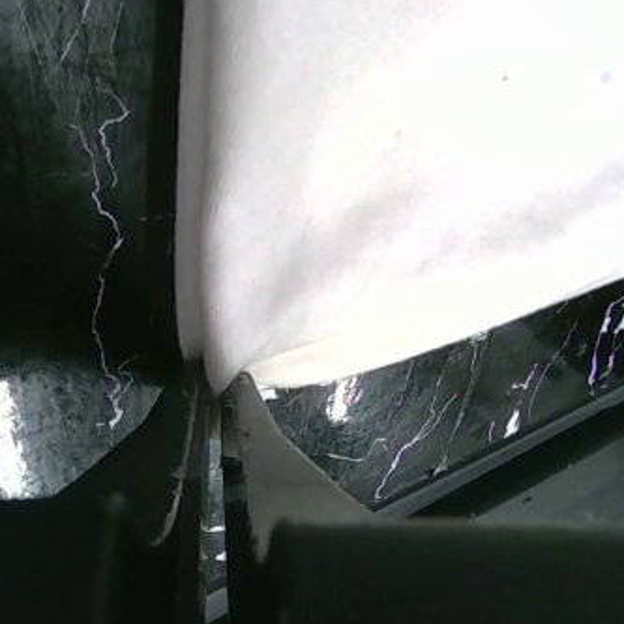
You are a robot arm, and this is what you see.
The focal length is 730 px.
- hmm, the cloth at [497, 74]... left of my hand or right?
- Right.
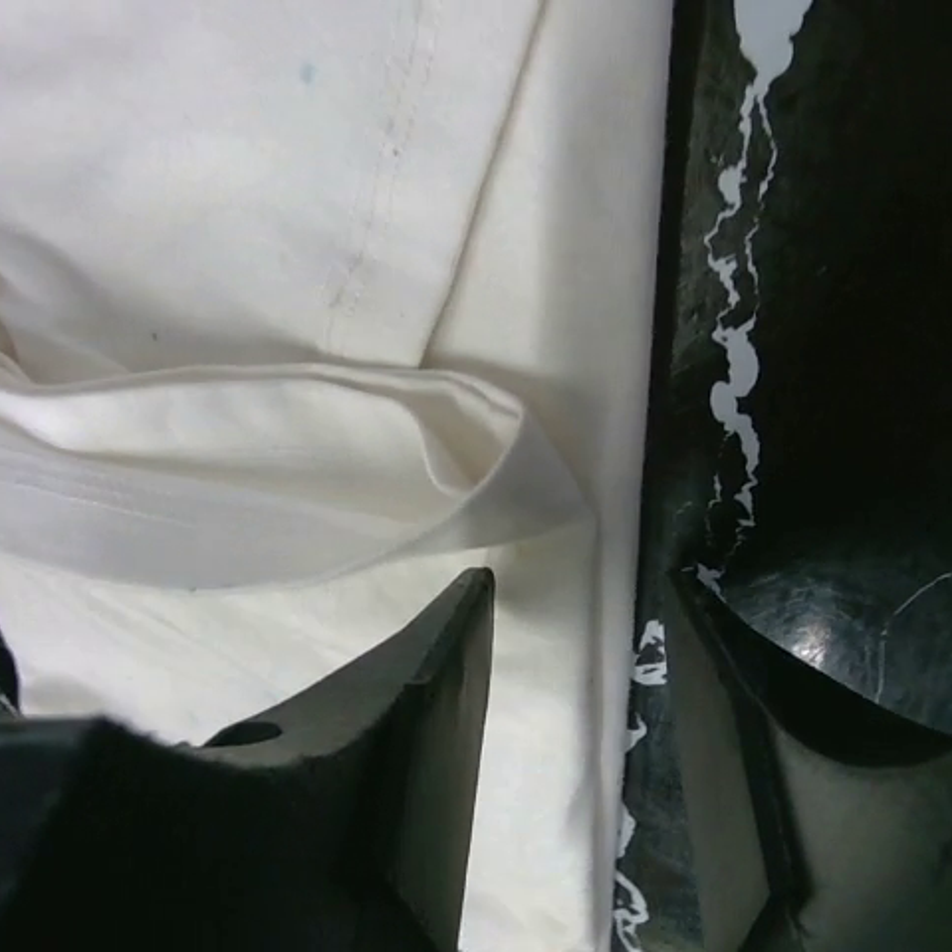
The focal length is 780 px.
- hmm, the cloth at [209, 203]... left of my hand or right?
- Left.
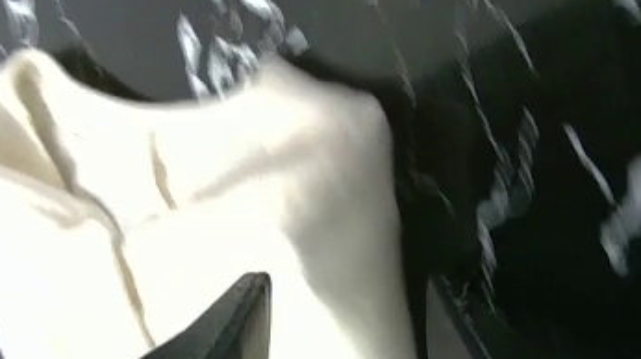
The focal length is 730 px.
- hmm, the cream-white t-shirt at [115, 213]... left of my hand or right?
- Left.
